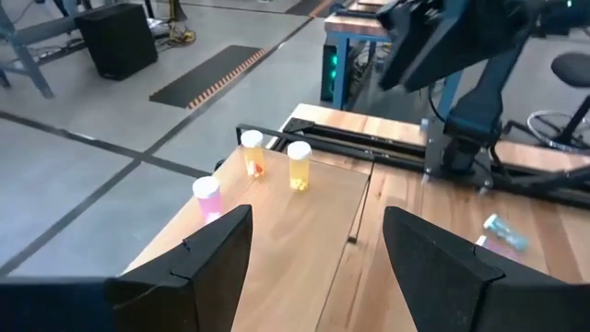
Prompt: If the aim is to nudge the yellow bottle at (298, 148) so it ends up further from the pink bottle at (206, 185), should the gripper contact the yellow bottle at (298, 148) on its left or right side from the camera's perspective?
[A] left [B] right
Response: A

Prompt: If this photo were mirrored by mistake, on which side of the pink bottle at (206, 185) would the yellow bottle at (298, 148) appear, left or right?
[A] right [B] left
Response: B

